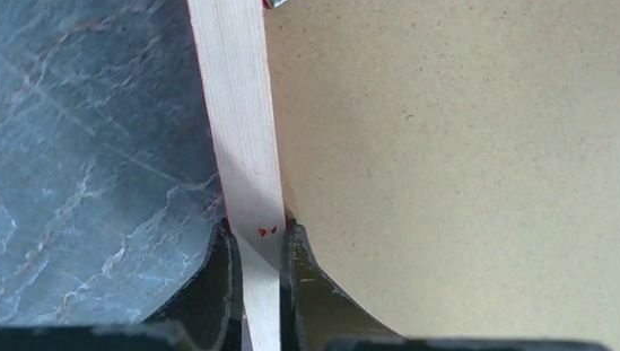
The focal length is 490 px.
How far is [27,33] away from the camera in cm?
11.1

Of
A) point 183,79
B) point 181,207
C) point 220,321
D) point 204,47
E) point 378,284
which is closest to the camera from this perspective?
point 220,321

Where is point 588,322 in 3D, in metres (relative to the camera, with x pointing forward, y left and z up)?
(0.226, -0.123, -0.065)

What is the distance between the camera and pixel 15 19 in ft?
0.356

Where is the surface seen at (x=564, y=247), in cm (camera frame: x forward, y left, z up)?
(19.5, -9.7, -2.8)

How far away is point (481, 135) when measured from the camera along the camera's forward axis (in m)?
0.155

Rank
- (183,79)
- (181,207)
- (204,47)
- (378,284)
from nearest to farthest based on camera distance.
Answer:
(204,47) → (183,79) → (181,207) → (378,284)

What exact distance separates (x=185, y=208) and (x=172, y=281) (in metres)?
0.032

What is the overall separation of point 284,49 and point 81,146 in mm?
61

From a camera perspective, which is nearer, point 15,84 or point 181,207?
point 15,84

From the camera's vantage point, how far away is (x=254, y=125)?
4.63 inches

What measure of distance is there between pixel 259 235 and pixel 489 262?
0.101m

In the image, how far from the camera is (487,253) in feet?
0.613

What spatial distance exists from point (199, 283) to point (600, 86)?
0.134 m

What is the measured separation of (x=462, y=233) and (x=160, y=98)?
113 millimetres

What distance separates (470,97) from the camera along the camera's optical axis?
146mm

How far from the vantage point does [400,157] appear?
0.498 feet

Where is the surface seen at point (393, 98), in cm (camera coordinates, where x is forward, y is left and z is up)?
(14.0, -2.3, 2.2)

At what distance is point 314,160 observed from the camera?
0.473ft

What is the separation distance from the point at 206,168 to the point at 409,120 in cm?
6.1

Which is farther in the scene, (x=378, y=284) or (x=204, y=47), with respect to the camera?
(x=378, y=284)

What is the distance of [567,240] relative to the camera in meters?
0.193

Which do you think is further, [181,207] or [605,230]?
[605,230]
